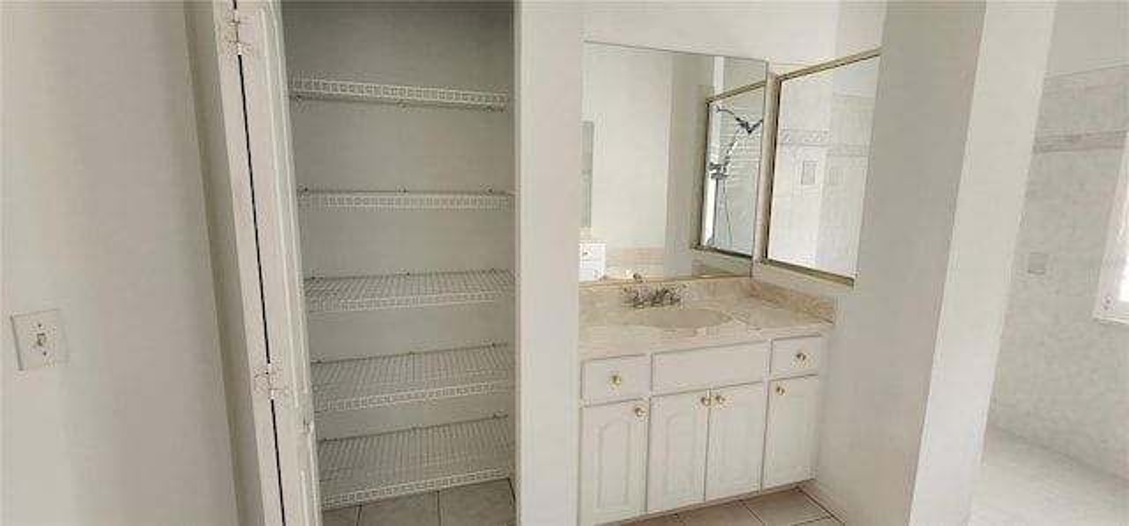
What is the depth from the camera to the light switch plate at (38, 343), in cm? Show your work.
Edges: (35, 311), (44, 367)
Actual size parallel to the image plane ≈ 12.2 cm
Apparent size = √((44 - 35)² + (367 - 311)²) = 57 px
Focal length ≈ 490 px
Depth = focal length · actual size / apparent size = 490 · 12.2 / 57 = 104.9 cm
